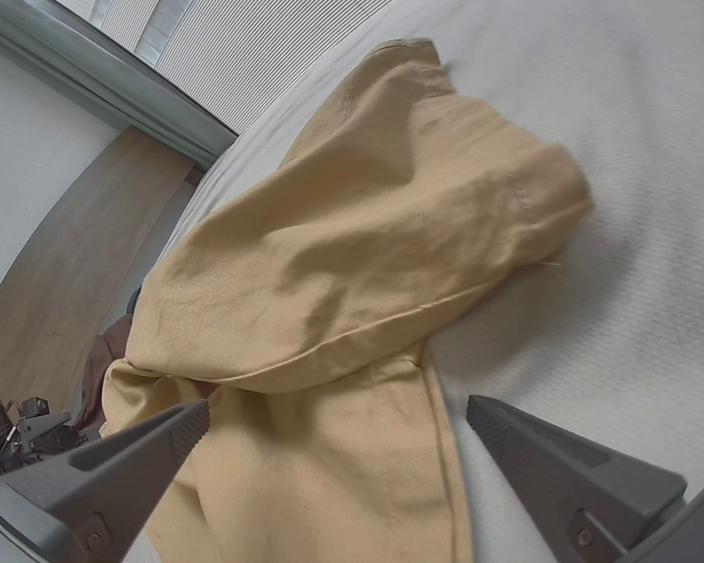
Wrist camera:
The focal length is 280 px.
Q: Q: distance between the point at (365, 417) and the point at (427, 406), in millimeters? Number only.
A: 24
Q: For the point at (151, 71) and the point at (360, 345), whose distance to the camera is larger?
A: point at (151, 71)
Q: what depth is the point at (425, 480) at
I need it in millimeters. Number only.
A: 74
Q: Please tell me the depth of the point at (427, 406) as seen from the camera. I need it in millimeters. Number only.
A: 87
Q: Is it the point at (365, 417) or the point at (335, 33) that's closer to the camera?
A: point at (365, 417)
